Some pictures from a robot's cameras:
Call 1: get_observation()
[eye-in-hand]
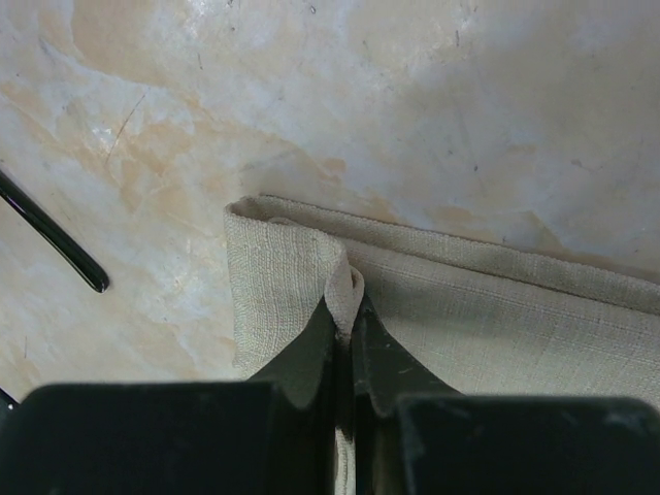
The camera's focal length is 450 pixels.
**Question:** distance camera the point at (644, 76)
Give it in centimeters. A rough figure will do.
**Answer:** 10

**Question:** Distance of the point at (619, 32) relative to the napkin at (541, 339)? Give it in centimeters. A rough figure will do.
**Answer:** 9

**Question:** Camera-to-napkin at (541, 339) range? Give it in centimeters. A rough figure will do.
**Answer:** 13

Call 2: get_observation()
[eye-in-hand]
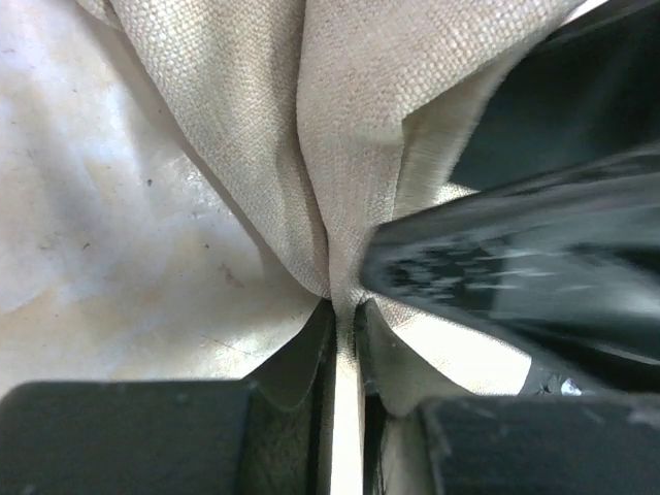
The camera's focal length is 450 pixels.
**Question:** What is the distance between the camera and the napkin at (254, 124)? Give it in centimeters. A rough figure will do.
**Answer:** 10

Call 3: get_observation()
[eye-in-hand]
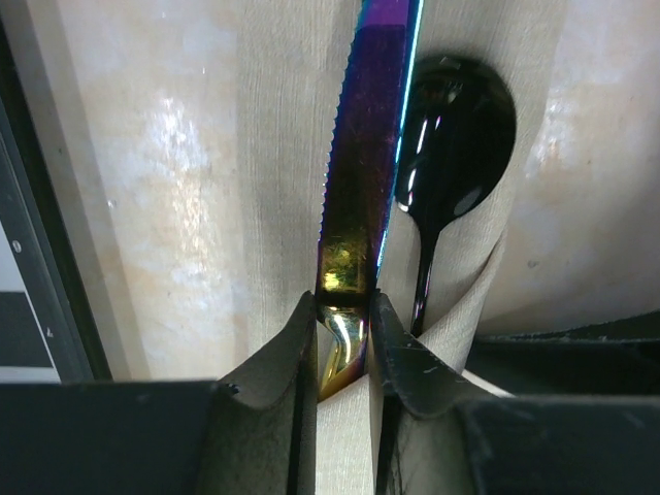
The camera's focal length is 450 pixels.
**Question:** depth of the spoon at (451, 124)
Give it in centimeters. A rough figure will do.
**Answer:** 13

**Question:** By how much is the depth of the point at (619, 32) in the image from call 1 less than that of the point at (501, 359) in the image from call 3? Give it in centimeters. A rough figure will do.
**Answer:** 7

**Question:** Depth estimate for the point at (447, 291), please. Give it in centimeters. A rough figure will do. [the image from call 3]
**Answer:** 16

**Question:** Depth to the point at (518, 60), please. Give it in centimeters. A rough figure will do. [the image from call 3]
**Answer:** 13

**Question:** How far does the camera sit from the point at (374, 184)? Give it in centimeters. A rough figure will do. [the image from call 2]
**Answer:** 10

